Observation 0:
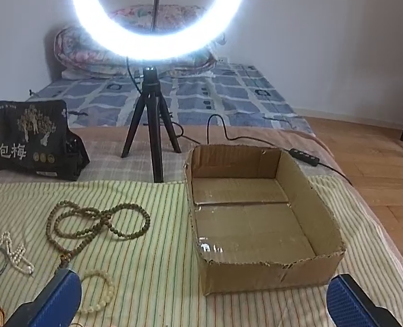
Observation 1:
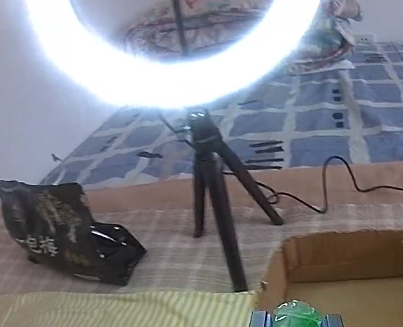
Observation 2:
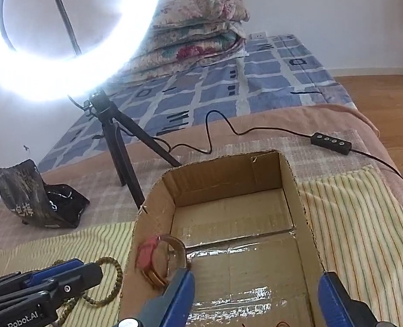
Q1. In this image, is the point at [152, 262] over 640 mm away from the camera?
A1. no

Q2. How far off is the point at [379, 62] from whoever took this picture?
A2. The camera is 1352 mm from the point at [379, 62].

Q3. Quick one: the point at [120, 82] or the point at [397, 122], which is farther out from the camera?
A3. The point at [120, 82], I'd say.

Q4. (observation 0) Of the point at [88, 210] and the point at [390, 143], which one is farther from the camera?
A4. It's the point at [390, 143].

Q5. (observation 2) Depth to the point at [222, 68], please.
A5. 992 mm from the camera.

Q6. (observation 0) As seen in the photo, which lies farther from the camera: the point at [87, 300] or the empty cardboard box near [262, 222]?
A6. The empty cardboard box near [262, 222] is farther.

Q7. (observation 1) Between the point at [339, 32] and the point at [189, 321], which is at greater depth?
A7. The point at [339, 32] is deeper.

